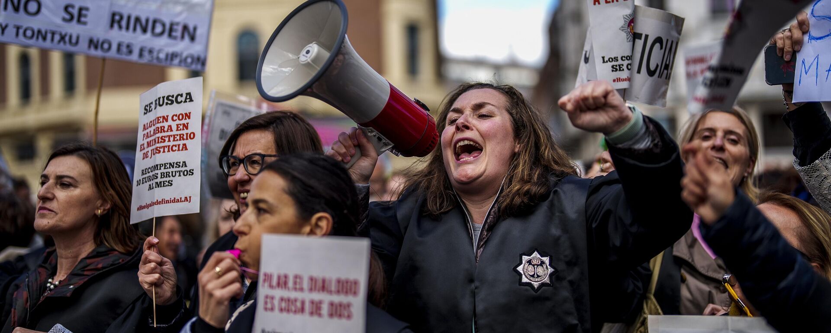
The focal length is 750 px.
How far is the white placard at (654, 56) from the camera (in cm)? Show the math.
Opposite edges: (660, 9), (641, 103)
Actual span ~ 37.2 cm
Span in the image = sqrt((660 - 641)**2 + (103 - 9)**2) = 96 px
Depth = focal length * actual span / span in the image = 750 * 37.2 / 96 = 290.6 cm
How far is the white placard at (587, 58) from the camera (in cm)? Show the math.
Opposite edges: (589, 28), (576, 87)
Actual span ~ 27.4 cm
Span in the image = sqrt((589 - 576)**2 + (87 - 28)**2) = 60 px
Depth = focal length * actual span / span in the image = 750 * 27.4 / 60 = 342.5 cm
